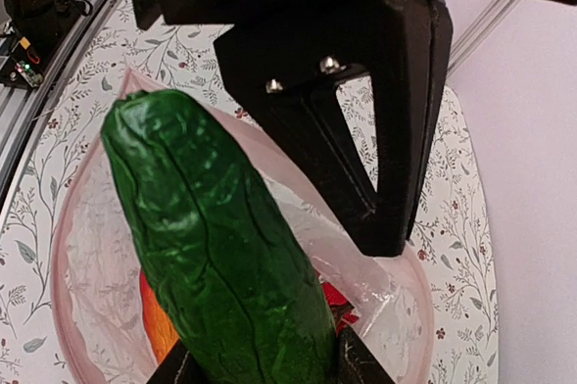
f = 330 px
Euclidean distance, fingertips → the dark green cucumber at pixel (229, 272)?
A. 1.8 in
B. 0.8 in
A
